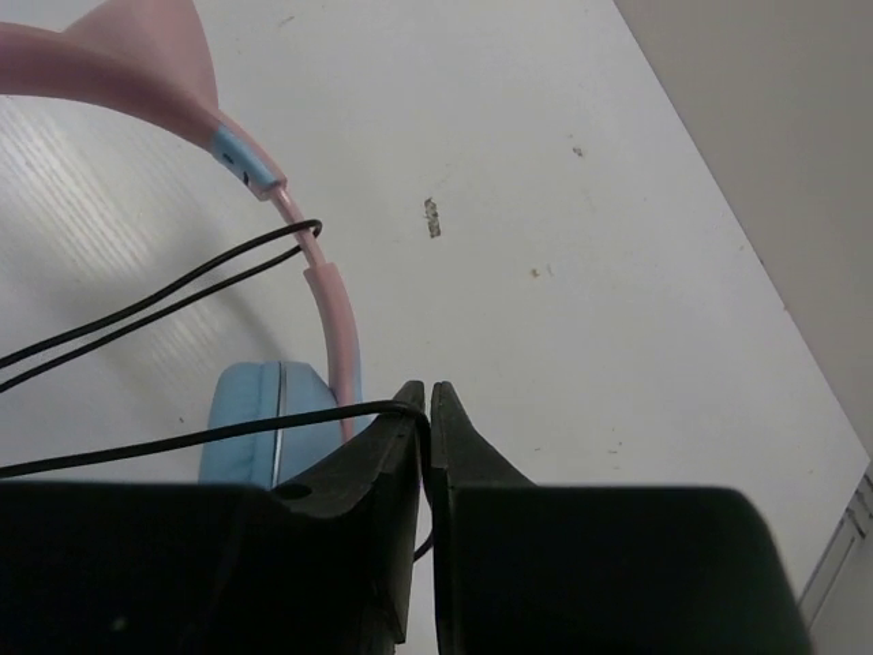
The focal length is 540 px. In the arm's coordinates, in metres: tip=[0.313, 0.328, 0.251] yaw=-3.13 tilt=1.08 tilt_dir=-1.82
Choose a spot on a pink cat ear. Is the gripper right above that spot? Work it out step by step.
Pink cat ear: pixel (153, 33)
Spot straight below the gripper: (292, 397)
Offset right in the picture ≈ -0.078 m
Offset up in the picture ≈ 0.106 m
Picture right, in the arm's axes = (cos(yaw), sin(yaw)) = (cos(-3.13), sin(-3.13)) = (-1.000, -0.012)
Picture up, in the arm's axes = (-sin(yaw), cos(yaw)) = (0.012, -1.000)
Move = offset right × picture right + offset up × picture up = -0.078 × (-1.000, -0.012) + 0.106 × (0.012, -1.000) = (0.079, -0.105) m
New position = tip + move = (0.313, 0.328) + (0.079, -0.105) = (0.392, 0.223) m
Distance to move = √(0.079² + (-0.105)²) = 0.131 m
Lined up (within 0.02 m)? 0.131 ≥ 0.02, so no
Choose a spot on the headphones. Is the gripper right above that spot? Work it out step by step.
Headphones: pixel (134, 57)
Spot straight below the gripper: (292, 397)
Offset right in the picture ≈ -0.082 m
Offset up in the picture ≈ 0.096 m
Picture right, in the arm's axes = (cos(yaw), sin(yaw)) = (cos(-3.13), sin(-3.13)) = (-1.000, -0.012)
Picture up, in the arm's axes = (-sin(yaw), cos(yaw)) = (0.012, -1.000)
Move = offset right × picture right + offset up × picture up = -0.082 × (-1.000, -0.012) + 0.096 × (0.012, -1.000) = (0.083, -0.095) m
New position = tip + move = (0.313, 0.328) + (0.083, -0.095) = (0.396, 0.233) m
Distance to move = √(0.083² + (-0.095)²) = 0.126 m
Lined up (within 0.02 m)? 0.126 ≥ 0.02, so no
